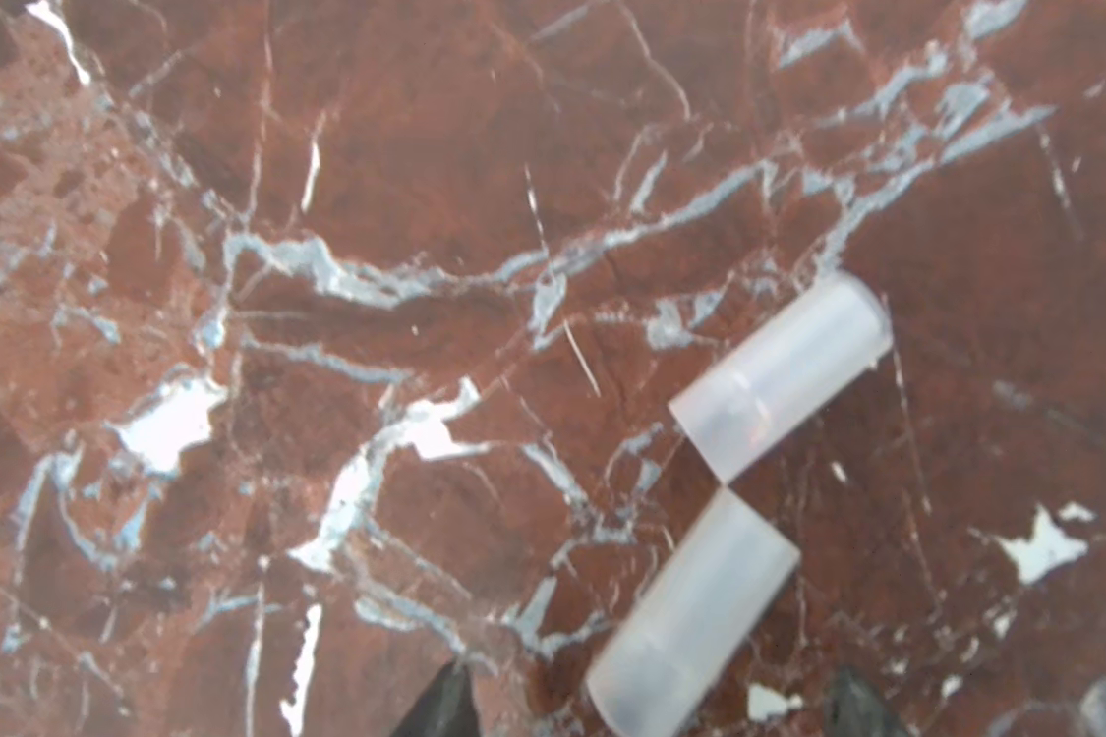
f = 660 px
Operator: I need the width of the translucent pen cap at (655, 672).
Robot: The translucent pen cap at (655, 672) measures 1.7 centimetres across.
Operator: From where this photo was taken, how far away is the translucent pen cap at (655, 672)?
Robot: The scene depth at the translucent pen cap at (655, 672) is 10.7 centimetres.
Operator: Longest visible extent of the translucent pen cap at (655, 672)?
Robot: At its longest, the translucent pen cap at (655, 672) measures roughly 4.0 centimetres.
